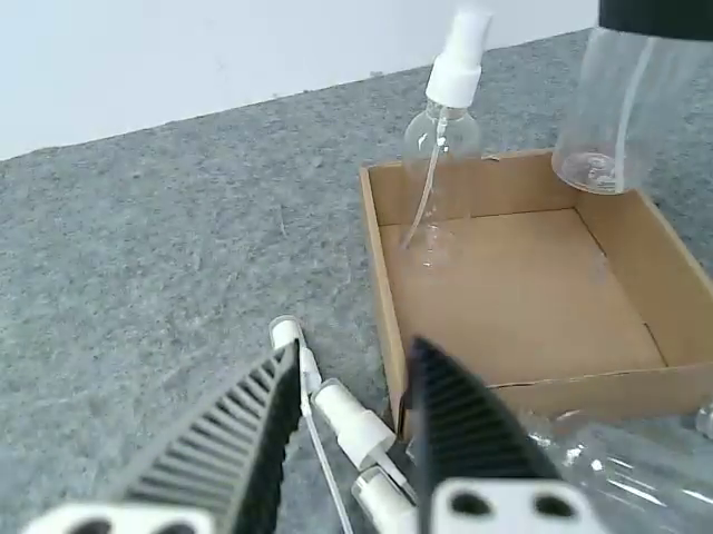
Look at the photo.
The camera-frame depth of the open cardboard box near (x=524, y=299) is 27.7 centimetres.
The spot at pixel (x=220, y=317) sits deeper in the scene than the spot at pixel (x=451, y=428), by 17.8 centimetres.
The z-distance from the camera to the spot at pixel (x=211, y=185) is 33.9 centimetres.
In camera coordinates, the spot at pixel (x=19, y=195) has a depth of 34.7 centimetres.
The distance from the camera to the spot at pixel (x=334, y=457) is 22.3 centimetres.
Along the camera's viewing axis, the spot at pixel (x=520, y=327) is 26.5 centimetres out.
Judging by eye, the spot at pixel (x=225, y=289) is 28.1 centimetres from the camera.
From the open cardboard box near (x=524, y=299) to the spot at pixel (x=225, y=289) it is 16.6 centimetres.
